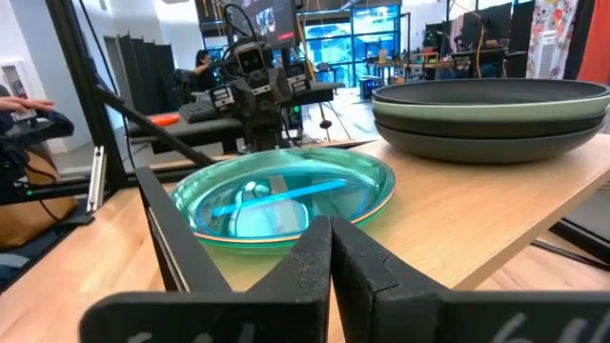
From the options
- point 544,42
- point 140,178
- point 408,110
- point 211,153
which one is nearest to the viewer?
point 140,178

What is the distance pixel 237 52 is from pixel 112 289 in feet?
1.380

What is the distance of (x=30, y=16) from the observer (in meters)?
4.207

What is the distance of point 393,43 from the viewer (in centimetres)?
524.5

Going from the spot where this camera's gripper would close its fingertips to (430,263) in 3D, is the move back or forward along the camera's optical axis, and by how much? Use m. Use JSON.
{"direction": "forward", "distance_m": 0.049}

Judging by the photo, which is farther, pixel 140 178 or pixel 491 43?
pixel 491 43

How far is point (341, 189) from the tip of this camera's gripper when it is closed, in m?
0.130

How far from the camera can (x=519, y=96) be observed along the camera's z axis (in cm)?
33.6

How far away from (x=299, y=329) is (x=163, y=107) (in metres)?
5.587

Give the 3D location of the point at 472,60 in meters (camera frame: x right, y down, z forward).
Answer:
(2.547, -1.710, 4.608)

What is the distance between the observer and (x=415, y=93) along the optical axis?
14.99 inches

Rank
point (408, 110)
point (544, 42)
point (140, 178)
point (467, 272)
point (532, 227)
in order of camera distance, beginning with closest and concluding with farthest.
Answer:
point (467, 272) → point (532, 227) → point (140, 178) → point (408, 110) → point (544, 42)

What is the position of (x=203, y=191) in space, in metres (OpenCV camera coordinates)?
(-0.080, 0.014, 0.249)

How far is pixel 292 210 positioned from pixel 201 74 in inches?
201.55

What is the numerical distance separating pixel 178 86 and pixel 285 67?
507.9 cm

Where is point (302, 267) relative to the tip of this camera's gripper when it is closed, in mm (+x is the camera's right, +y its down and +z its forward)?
(-11, 2, -42)

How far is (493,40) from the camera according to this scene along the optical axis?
4430 mm

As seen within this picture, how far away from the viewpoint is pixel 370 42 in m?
5.246

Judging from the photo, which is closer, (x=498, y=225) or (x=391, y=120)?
(x=498, y=225)

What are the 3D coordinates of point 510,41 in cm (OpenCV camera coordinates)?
(300.8, -192.4, 442.9)

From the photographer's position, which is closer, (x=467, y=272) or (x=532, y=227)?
(x=467, y=272)

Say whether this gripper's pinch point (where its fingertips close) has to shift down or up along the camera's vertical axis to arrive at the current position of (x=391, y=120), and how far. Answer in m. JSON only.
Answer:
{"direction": "up", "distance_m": 0.067}

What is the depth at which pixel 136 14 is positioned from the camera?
4.774m

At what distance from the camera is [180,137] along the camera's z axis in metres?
0.994

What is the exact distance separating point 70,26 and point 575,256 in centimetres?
91.6

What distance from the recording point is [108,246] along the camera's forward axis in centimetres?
48.6

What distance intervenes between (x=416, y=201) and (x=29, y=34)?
5857 mm
